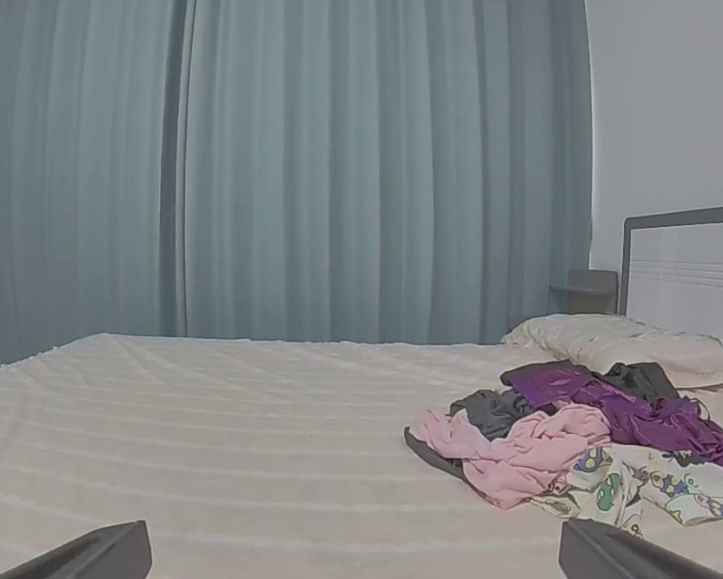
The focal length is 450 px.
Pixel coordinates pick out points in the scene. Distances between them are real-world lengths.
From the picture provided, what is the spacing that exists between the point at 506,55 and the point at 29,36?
7.190 feet

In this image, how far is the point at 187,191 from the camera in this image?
1735 millimetres

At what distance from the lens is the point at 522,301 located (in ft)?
6.134

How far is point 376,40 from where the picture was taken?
1.722m

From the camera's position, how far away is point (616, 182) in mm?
1615

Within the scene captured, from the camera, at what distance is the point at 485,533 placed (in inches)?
17.53

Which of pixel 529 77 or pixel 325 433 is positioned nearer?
pixel 325 433

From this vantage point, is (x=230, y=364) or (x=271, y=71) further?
(x=271, y=71)

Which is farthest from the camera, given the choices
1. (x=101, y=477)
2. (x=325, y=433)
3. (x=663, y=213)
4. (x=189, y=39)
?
(x=189, y=39)

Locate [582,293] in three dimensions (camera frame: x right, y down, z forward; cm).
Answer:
(87.8, 1.1, 168.7)

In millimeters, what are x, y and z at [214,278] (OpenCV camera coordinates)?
(-595, -46, 1770)

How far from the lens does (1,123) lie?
1.692 metres

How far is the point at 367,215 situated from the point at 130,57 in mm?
1243

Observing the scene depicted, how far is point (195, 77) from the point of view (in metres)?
1.708

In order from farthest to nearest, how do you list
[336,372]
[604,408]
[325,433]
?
1. [336,372]
2. [325,433]
3. [604,408]

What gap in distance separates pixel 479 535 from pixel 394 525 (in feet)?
0.312

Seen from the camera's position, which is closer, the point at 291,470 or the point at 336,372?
the point at 291,470

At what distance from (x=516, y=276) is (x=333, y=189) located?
2.769 feet

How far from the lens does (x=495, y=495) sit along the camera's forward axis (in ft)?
1.647

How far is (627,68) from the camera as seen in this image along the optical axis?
4.812 feet

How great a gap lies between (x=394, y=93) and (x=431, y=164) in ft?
1.077

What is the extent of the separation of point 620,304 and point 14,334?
2596 mm

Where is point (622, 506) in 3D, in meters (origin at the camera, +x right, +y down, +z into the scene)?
(0.300, 0.245, 0.439)
